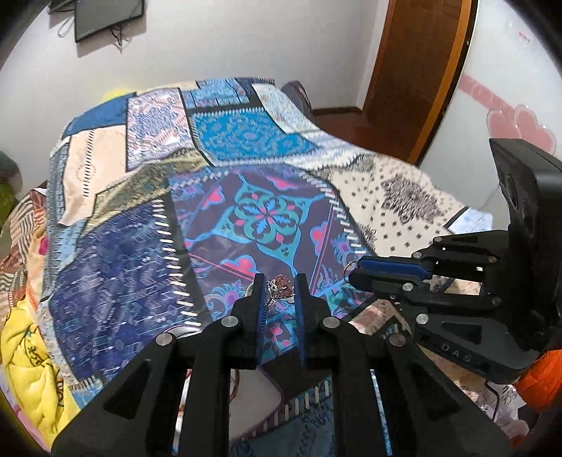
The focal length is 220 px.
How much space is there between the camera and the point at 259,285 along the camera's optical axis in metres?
0.110

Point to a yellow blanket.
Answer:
(31, 358)

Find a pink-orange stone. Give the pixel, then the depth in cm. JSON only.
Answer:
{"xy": [279, 283], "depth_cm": 13.4}

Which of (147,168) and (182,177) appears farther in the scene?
(147,168)

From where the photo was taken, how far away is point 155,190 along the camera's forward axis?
242mm

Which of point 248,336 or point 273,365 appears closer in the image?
point 248,336

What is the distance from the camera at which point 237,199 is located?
0.785ft

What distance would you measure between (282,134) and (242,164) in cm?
24.0

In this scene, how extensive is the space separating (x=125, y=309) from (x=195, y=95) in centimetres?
58.0

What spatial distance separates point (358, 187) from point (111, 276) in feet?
1.090

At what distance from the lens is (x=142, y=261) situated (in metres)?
0.183

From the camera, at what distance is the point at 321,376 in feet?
0.497

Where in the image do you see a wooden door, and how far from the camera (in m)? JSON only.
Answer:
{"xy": [418, 66], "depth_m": 1.103}

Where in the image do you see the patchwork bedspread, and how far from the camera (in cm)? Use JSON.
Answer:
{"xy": [147, 224], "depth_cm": 19.9}

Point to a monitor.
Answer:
[105,16]

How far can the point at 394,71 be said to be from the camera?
1316mm

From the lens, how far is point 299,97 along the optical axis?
4.241 feet

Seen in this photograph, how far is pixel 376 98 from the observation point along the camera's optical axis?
1.641 metres

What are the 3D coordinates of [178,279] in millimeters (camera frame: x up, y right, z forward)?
(-50, -98, 184)

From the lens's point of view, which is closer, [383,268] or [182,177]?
[383,268]

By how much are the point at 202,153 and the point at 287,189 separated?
204 millimetres

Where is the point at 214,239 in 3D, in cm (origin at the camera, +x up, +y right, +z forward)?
(-1.3, -6.7, 20.8)
